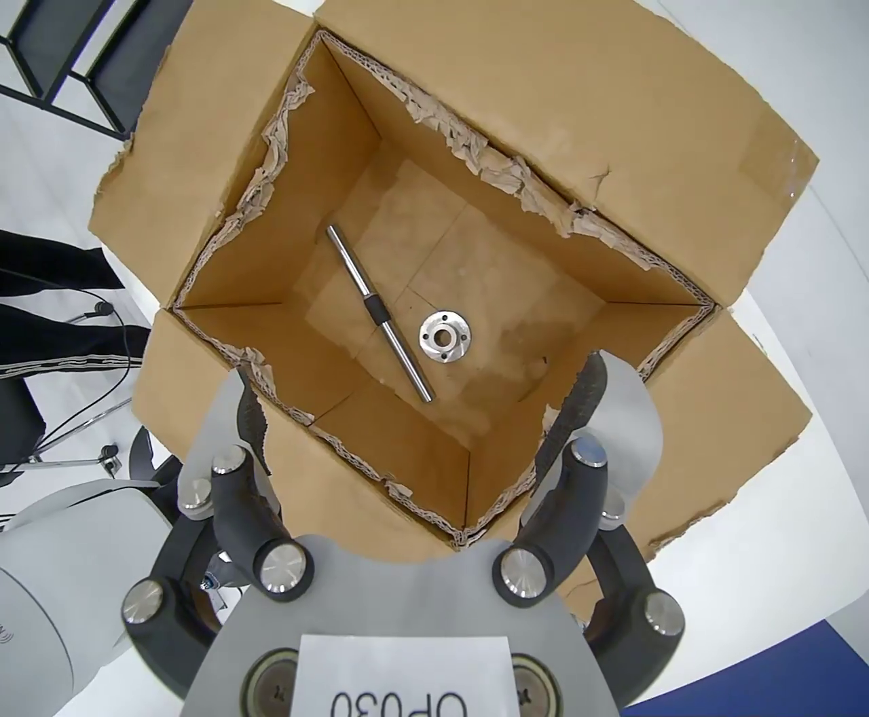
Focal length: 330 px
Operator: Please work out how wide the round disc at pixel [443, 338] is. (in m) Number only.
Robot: 0.059
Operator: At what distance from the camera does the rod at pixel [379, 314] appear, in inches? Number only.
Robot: 14.5
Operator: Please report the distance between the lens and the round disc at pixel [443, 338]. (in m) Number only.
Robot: 0.367
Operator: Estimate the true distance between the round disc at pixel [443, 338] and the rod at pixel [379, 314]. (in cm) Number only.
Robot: 7.8
